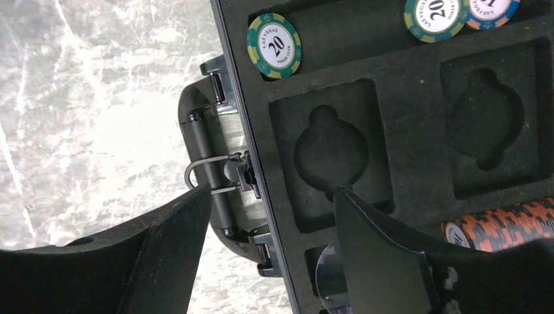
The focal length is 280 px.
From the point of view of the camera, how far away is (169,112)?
23.1 cm

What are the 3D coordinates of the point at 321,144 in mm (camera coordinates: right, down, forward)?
(28, -8, 201)

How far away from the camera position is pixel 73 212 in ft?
0.826

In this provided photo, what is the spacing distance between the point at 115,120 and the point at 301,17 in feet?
0.555

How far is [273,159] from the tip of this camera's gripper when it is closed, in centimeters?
3.7

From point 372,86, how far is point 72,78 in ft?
0.760

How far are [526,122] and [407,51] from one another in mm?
101

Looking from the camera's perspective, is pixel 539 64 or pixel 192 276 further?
pixel 539 64

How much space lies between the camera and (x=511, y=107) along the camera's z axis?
19.4 cm

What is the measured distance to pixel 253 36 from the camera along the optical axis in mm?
167

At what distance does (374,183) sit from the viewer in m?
0.197

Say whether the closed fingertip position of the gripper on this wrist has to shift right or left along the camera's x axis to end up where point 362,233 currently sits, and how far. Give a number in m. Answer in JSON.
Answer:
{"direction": "right", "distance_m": 0.033}

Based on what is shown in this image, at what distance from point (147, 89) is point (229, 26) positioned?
101 millimetres

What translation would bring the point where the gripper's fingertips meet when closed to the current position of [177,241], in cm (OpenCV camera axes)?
(-3.2, 1.2, -4.8)

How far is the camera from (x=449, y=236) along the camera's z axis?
0.206 metres

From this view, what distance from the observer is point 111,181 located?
24.5 cm

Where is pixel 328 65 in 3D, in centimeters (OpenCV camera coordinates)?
(3.1, -6.0, 18.9)

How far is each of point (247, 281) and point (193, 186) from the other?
110 mm

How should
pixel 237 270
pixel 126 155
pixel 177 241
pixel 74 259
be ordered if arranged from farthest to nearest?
1. pixel 237 270
2. pixel 126 155
3. pixel 177 241
4. pixel 74 259

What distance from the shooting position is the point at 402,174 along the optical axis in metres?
0.185

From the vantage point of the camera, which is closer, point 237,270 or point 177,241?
point 177,241

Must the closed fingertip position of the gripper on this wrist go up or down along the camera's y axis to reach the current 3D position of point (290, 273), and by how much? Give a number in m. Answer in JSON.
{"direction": "down", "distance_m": 0.064}

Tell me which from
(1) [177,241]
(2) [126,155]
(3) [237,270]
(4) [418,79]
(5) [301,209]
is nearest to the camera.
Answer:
(1) [177,241]

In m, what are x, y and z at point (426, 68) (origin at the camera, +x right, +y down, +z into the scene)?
(0.088, -0.053, 0.171)

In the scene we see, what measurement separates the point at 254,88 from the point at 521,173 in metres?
0.193

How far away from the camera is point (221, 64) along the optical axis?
17.5 centimetres

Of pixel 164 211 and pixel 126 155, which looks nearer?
pixel 164 211
